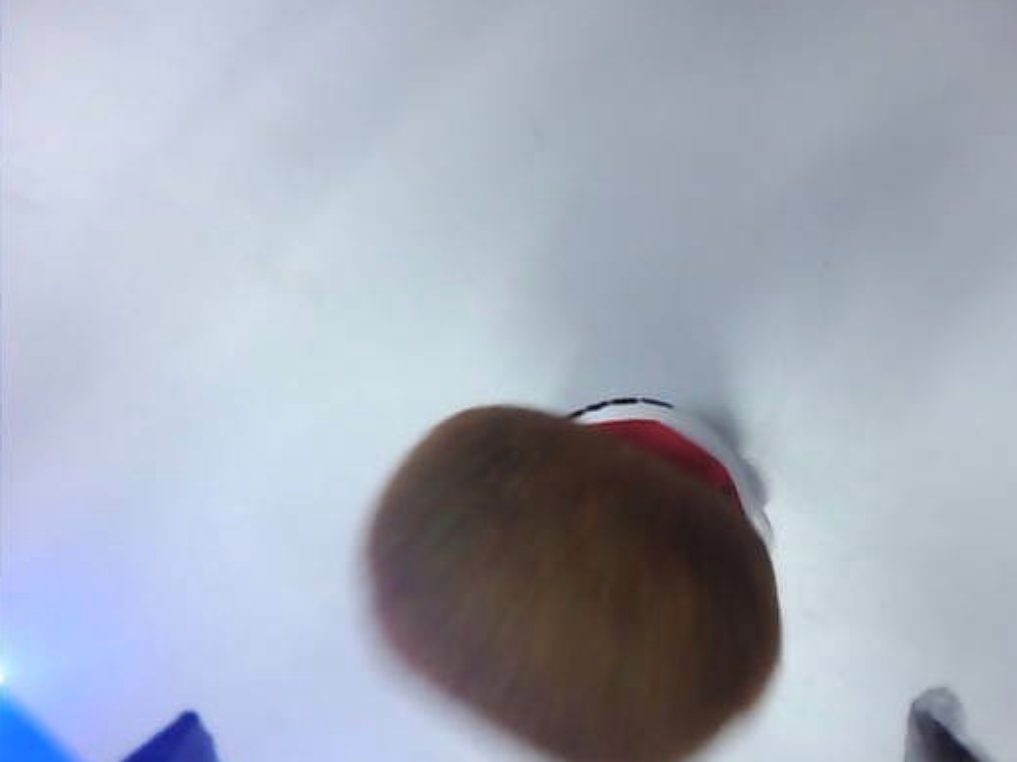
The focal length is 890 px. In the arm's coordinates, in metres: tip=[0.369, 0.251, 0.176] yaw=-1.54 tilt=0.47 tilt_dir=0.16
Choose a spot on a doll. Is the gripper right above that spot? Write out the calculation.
Doll: at (678, 442)
Spot straight below the gripper: (598, 605)
Gap right in the image ≈ 0.008 m
Gap up in the image ≈ 0.014 m
Image right, in the arm's axes = (cos(yaw), sin(yaw)) = (cos(-1.54), sin(-1.54)) = (0.031, -1.000)
Image up, in the arm's axes = (-sin(yaw), cos(yaw)) = (1.000, 0.031)
Move = gap right × image right + gap up × image up = 0.008 × (0.031, -1.000) + 0.014 × (1.000, 0.031) = (0.014, -0.008) m
Goal = tip + move = (0.369, 0.251) + (0.014, -0.008) = (0.383, 0.243) m
Distance to move = √(0.014² + (-0.008)²) = 0.016 m
Lined up (within 0.02 m)? 0.016 < 0.02, so yes
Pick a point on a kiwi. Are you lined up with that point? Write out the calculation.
Kiwi: at (572, 589)
Spot straight below the gripper: (598, 605)
Gap right in the image ≈ -0.004 m
Gap up in the image ≈ 0.002 m
Image right, in the arm's axes = (cos(yaw), sin(yaw)) = (cos(-1.54), sin(-1.54)) = (0.031, -1.000)
Image up, in the arm's axes = (-sin(yaw), cos(yaw)) = (1.000, 0.031)
Move = gap right × image right + gap up × image up = -0.004 × (0.031, -1.000) + 0.002 × (1.000, 0.031) = (0.002, 0.004) m
Goal = tip + move = (0.369, 0.251) + (0.002, 0.004) = (0.371, 0.255) m
Distance to move = √(0.002² + 0.004²) = 0.004 m
Lined up (within 0.02 m)? 0.004 < 0.02, so yes
